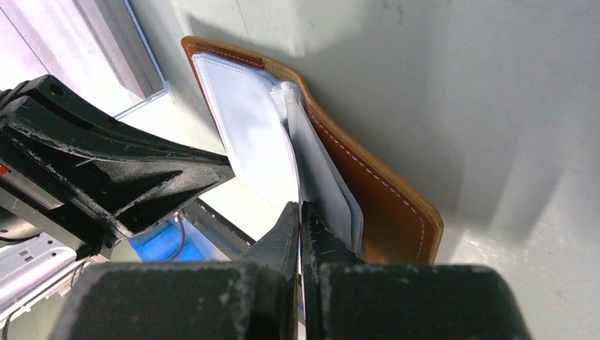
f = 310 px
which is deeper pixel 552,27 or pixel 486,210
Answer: pixel 486,210
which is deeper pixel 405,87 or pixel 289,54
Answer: pixel 289,54
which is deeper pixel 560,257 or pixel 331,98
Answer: pixel 331,98
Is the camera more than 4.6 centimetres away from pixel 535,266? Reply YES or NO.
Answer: YES
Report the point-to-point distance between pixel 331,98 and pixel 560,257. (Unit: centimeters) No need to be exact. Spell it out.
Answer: nine centimetres
